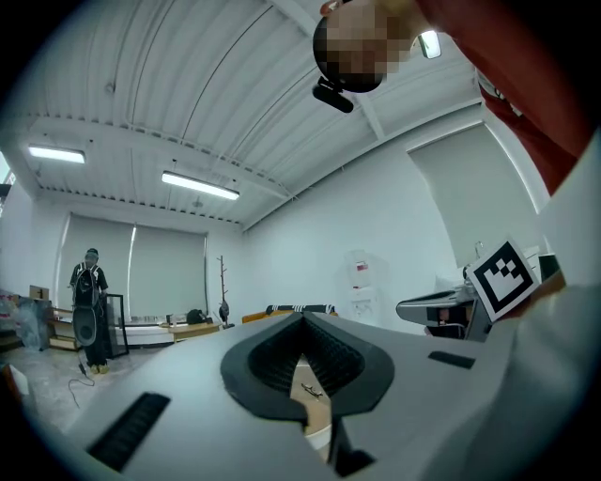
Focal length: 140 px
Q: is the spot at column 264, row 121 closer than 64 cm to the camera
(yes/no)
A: No.
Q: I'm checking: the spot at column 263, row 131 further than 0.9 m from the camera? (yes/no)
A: Yes.
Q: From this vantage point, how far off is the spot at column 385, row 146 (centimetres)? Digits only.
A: 165.7
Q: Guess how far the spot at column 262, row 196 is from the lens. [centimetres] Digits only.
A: 298.3
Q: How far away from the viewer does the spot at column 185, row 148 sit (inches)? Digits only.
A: 54.9
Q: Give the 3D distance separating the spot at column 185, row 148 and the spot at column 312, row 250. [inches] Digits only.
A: 95.1
